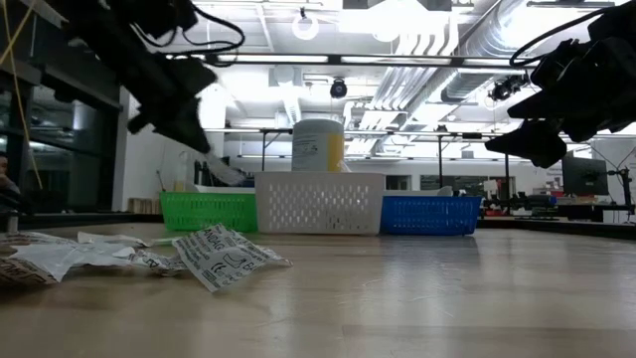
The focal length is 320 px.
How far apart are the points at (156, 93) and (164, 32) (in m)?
0.083
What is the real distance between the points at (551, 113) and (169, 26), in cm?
46.5
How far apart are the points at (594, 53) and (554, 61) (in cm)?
5.9
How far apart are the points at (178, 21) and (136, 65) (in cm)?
8.1
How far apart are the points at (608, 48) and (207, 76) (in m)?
0.423
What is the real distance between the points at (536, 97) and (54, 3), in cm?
56.2
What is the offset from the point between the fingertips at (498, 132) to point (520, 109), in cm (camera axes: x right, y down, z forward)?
0.3, -1.9, -3.8
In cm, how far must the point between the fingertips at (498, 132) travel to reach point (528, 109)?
4.6
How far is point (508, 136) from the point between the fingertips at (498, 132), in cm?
4.9
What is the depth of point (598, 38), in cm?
31.0
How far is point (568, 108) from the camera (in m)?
0.328
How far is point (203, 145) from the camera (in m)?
0.482
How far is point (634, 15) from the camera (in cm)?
36.4
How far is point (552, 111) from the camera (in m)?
0.335
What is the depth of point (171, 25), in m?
0.426
